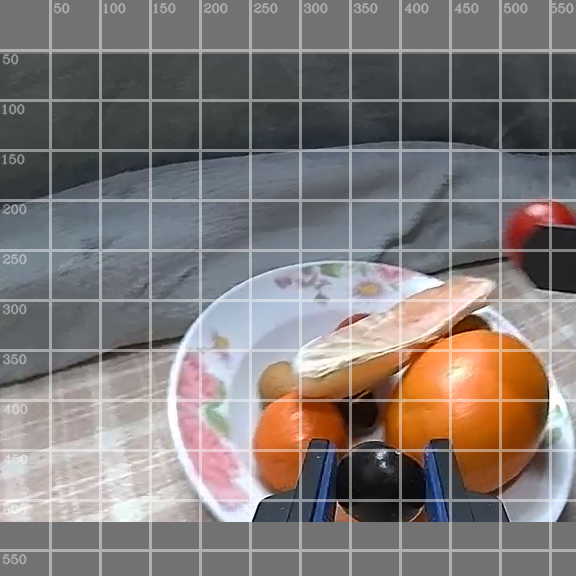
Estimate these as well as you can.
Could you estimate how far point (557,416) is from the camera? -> Its depth is about 0.20 m.
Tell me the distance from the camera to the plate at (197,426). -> Depth: 0.18 m.
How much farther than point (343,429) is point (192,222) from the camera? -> 0.07 m more distance.
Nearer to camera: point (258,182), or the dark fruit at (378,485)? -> The dark fruit at (378,485).
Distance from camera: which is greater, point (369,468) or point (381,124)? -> Point (381,124), it's more distant.
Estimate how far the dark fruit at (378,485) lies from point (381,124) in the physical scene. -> Around 0.25 m.
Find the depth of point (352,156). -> About 0.29 m.
